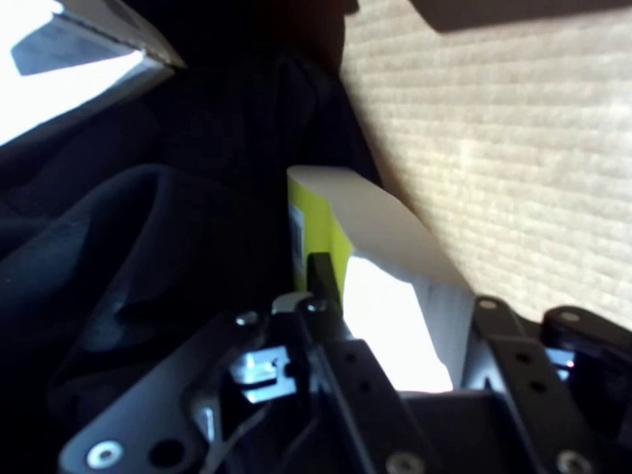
The straight-line distance between the yellow book at (378, 251) and point (118, 425) is 8.3 centimetres.
Comparing the yellow book at (378, 251) with point (465, 440), the object at greater depth is the yellow book at (378, 251).
Taking depth into account, point (178, 414) and point (129, 442) are 1.0 centimetres apart.
